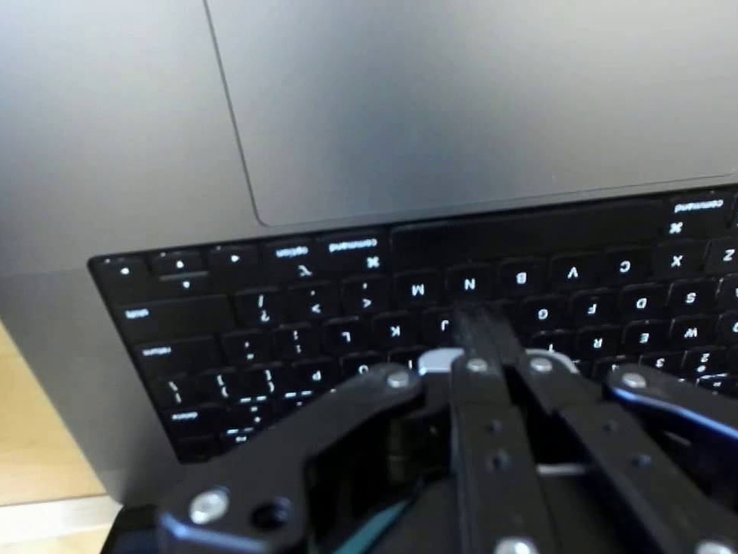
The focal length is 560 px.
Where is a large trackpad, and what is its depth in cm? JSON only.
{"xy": [417, 105], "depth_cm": 16.7}
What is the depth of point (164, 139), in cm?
16.8
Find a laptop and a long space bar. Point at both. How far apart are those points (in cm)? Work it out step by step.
Laptop: pixel (232, 178), depth: about 17.6 cm
Long space bar: pixel (563, 229), depth: about 19.6 cm
Offset across the image: about 11.1 cm
Depth offset = 19.6 - 17.6 = 2.0 cm
Distance = sqrt(offset across the image^2 + depth offset^2) = sqrt(11.1^2 + 2.0^2) = 11.3 cm
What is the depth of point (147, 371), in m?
0.221
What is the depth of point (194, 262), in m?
0.193
